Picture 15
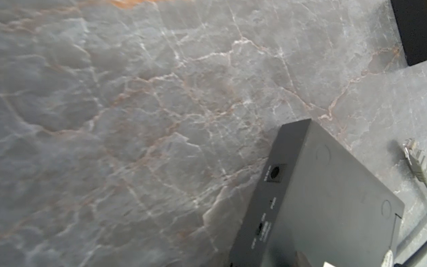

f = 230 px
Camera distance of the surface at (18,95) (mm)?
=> ~88 millimeters
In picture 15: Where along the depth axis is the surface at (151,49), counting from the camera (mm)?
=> ~106 millimeters
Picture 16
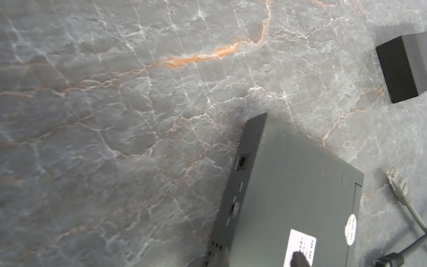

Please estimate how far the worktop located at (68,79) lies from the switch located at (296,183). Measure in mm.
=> ~126 millimeters
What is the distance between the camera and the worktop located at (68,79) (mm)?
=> ~119 millimeters
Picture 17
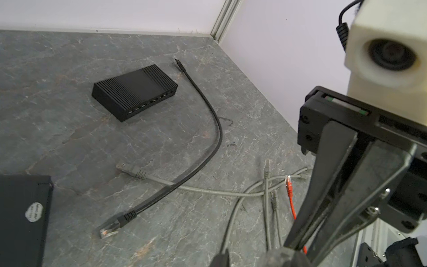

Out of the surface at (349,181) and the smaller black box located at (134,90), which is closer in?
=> the surface at (349,181)
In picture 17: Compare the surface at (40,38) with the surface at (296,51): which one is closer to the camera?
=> the surface at (40,38)
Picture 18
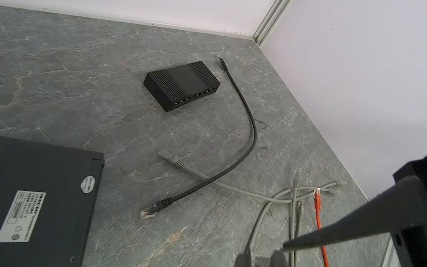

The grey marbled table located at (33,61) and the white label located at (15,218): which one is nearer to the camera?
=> the white label
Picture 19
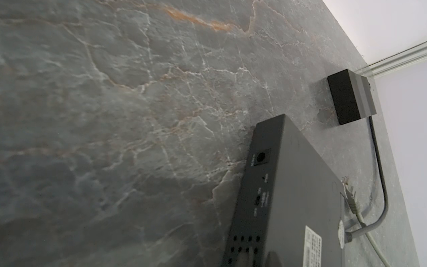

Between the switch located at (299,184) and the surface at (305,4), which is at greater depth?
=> the surface at (305,4)
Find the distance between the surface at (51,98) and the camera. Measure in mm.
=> ~88 millimeters
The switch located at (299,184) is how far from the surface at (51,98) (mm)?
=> ~119 millimeters
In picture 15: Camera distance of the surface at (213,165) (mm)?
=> ~111 millimeters
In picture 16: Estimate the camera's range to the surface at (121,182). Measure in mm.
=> ~120 millimeters
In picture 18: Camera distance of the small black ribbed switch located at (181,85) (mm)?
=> ~446 millimeters
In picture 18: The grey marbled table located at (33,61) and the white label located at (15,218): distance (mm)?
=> ~224 millimeters
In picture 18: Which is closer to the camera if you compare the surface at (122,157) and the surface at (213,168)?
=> the surface at (122,157)
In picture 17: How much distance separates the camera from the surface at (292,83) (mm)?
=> ~710 millimeters
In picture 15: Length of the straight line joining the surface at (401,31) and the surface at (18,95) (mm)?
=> ~283 millimeters
